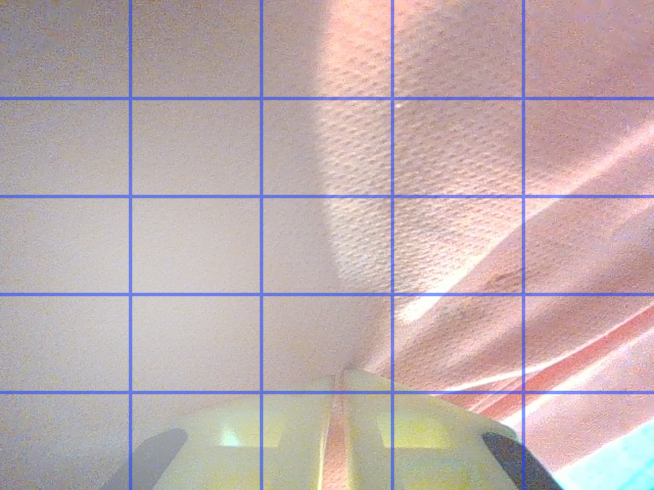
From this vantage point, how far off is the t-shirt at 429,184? 2.7 inches
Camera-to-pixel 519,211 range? 3.0 inches
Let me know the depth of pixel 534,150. 2.8 inches
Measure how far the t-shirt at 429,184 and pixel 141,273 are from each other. 1.9 inches
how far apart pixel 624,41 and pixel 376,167 1.8 inches
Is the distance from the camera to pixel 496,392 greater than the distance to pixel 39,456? yes
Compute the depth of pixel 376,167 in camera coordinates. 2.5 inches
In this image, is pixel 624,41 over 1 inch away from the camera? yes
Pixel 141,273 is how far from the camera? 2.4 inches
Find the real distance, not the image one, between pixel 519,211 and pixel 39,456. 3.9 inches
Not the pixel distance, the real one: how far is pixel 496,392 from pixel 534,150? 2.7 inches
